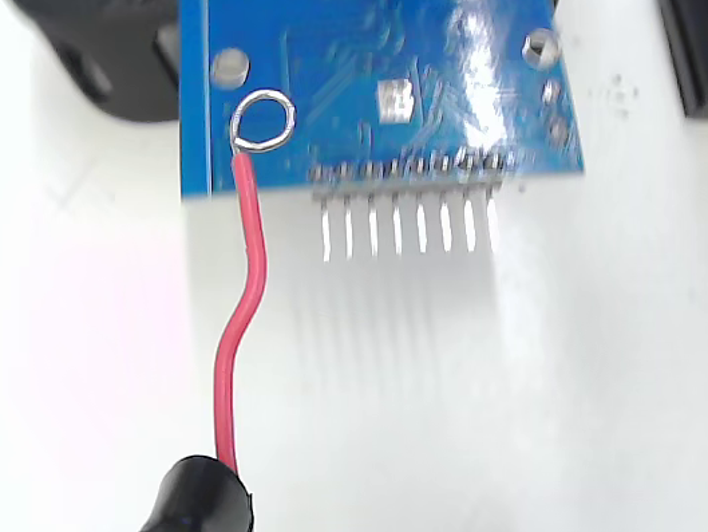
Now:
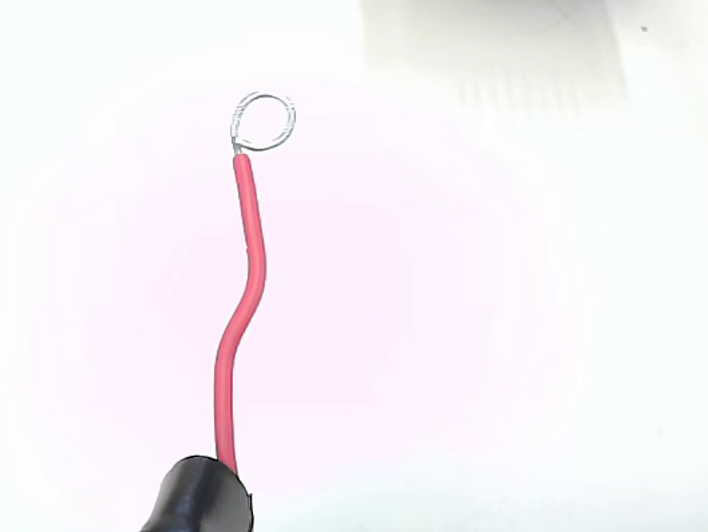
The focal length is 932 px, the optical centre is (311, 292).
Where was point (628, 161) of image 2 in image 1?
[499, 389]
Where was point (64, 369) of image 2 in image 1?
out of view
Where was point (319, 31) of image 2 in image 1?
[152, 243]
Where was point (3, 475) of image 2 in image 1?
out of view
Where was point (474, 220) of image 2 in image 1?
[321, 481]
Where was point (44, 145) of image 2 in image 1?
out of view
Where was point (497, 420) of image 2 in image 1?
out of view
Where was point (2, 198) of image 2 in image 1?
out of view
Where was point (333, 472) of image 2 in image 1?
out of view
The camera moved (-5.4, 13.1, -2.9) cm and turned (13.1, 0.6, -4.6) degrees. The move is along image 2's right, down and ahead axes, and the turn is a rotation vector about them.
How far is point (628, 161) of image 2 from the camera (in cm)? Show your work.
Match in image 1: (499, 389)
Lens distortion: too large to triangulate
Depth by eye ~ 27.4 cm
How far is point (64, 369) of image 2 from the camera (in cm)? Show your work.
Match in image 1: out of view, so can't triangulate
Depth by eye ~ 25.1 cm
